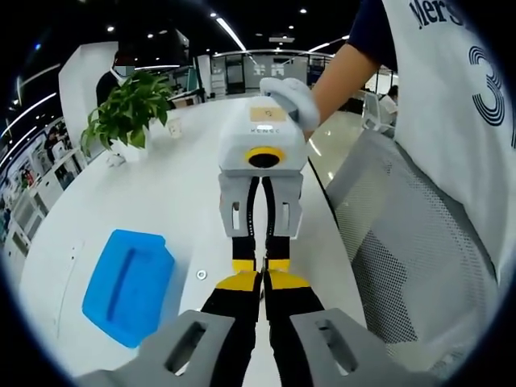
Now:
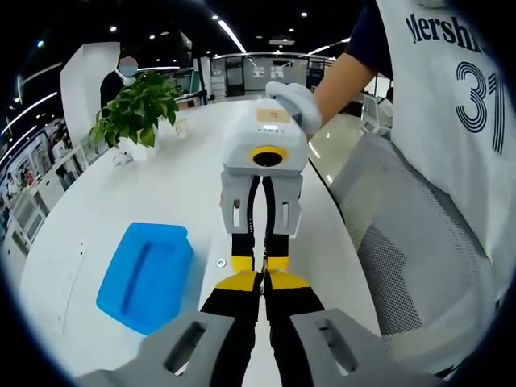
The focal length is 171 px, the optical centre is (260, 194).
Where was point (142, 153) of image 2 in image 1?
[134, 154]
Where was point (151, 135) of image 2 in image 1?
[141, 137]
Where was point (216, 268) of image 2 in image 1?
[196, 279]
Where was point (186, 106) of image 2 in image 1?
[185, 104]
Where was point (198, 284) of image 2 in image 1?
[178, 295]
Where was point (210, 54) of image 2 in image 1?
[209, 52]
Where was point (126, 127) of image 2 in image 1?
[115, 129]
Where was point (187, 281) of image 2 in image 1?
[167, 292]
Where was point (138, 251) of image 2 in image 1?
[122, 259]
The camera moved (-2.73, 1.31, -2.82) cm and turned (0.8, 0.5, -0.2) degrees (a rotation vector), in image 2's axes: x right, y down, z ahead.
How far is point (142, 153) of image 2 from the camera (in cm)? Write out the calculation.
In image 1: (134, 154)
Lens distortion: too large to triangulate
Estimated depth ≈ 54.6 cm
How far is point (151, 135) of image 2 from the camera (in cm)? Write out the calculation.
In image 1: (141, 137)
Lens distortion: too large to triangulate
Estimated depth ≈ 46.4 cm
